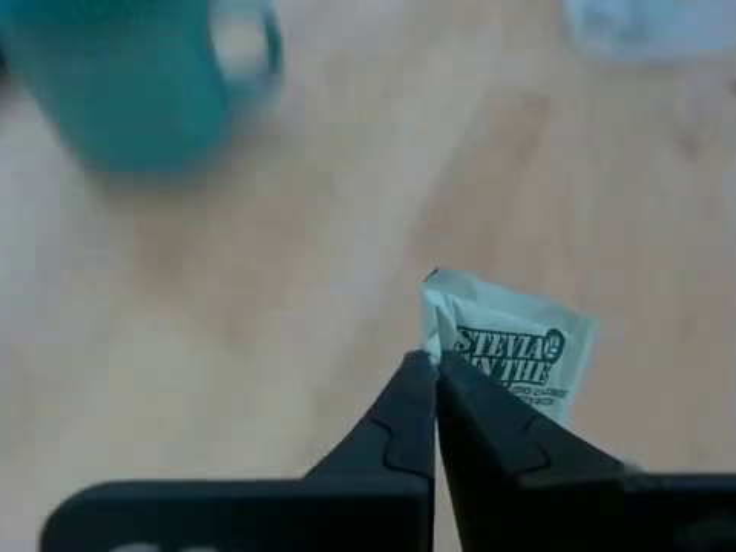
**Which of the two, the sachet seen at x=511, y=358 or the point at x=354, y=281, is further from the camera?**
The point at x=354, y=281

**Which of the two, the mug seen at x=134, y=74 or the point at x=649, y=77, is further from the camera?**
The point at x=649, y=77

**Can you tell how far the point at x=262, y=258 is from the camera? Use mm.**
261 millimetres

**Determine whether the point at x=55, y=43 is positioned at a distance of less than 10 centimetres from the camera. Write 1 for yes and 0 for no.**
0

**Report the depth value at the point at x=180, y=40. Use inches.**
9.8 inches

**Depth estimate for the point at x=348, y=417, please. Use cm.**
21.1 centimetres

